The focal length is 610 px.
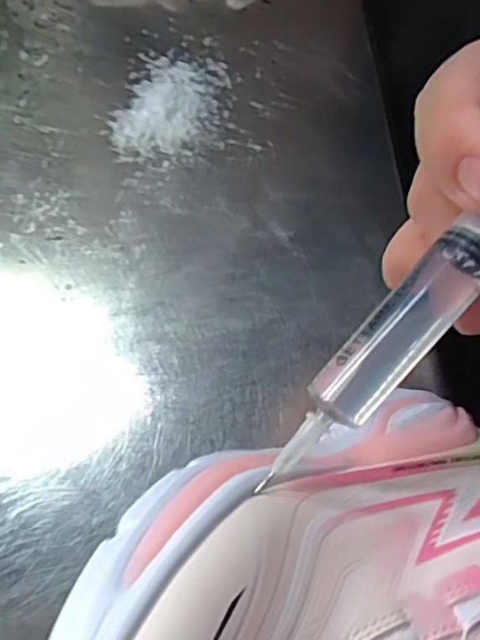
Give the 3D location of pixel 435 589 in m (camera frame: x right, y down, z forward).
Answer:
(0.051, 0.070, 0.151)

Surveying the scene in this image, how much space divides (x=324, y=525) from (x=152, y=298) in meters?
0.195

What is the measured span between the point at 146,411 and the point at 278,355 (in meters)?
0.073

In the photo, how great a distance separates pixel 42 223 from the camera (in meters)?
0.341

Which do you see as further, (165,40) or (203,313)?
(165,40)

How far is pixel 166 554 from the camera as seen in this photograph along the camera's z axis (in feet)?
0.432

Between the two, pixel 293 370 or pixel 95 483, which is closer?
pixel 95 483

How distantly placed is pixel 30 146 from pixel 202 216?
4.13 inches

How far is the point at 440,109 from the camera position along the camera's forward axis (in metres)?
0.158

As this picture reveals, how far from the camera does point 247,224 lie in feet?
1.142

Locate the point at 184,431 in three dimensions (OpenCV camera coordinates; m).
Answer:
(-0.028, 0.057, 0.298)

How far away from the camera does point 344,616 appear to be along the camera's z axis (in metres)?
0.140

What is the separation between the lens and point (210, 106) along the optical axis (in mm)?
379

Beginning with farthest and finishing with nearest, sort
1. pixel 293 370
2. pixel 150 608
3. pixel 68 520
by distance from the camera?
1. pixel 293 370
2. pixel 68 520
3. pixel 150 608

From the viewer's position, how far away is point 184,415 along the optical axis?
302mm

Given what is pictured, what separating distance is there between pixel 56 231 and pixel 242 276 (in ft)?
0.339

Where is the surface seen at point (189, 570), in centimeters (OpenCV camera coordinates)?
(-1.1, 5.6, 12.9)

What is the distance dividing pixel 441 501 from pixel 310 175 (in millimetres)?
228

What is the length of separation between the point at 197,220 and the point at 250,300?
0.055 m

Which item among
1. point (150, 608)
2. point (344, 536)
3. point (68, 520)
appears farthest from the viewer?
point (68, 520)

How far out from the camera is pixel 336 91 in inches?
15.54

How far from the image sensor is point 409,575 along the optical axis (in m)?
0.154

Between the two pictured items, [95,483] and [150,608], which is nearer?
[150,608]
